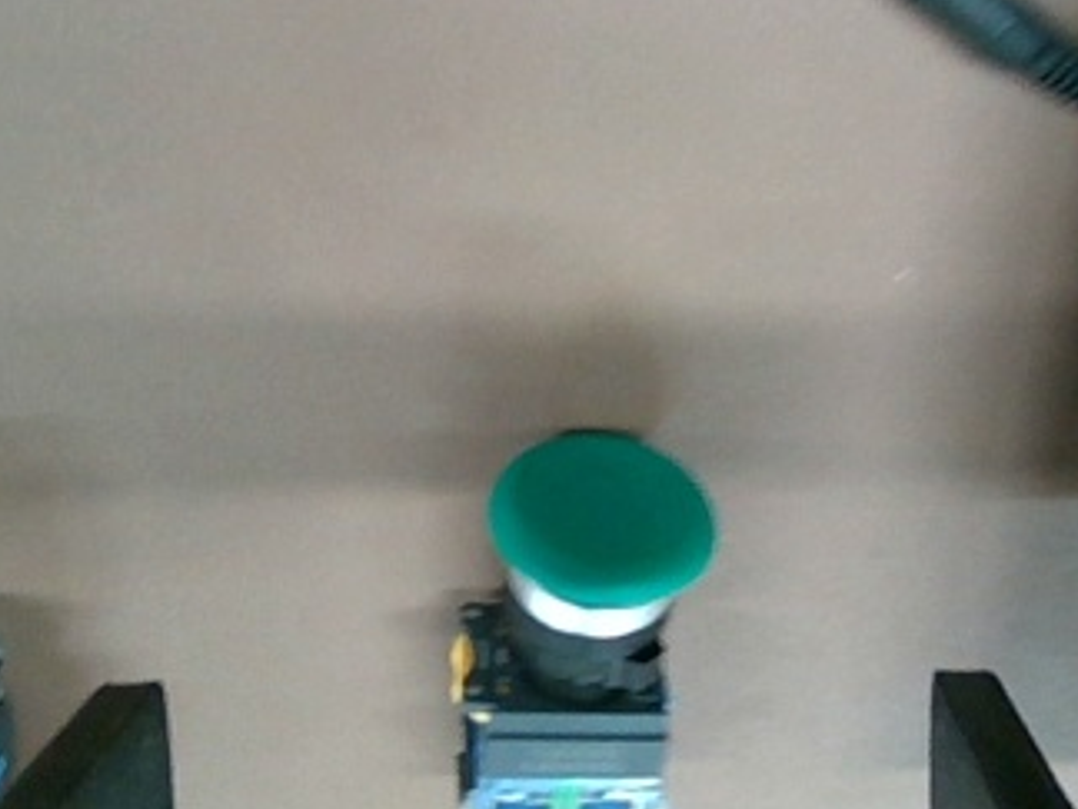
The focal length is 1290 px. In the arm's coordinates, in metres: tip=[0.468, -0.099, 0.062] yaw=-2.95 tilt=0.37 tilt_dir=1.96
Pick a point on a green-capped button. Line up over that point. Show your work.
Green-capped button: at (603, 521)
Spot straight below the gripper: (547, 394)
Gap right in the image ≈ 0.008 m
Gap up in the image ≈ -0.011 m
Image right, in the arm's axes = (cos(yaw), sin(yaw)) = (cos(-2.95), sin(-2.95)) = (-0.982, -0.190)
Image up, in the arm's axes = (-sin(yaw), cos(yaw)) = (0.190, -0.982)
Move = gap right × image right + gap up × image up = 0.008 × (-0.982, -0.190) + (-0.011) × (0.190, -0.982) = (-0.010, 0.009) m
New position = tip + move = (0.468, -0.099) + (-0.010, 0.009) = (0.458, -0.090) m
Distance to move = √((-0.010)² + 0.009²) = 0.013 m
Lined up already (within 0.02 m)? 0.013 < 0.02, so yes
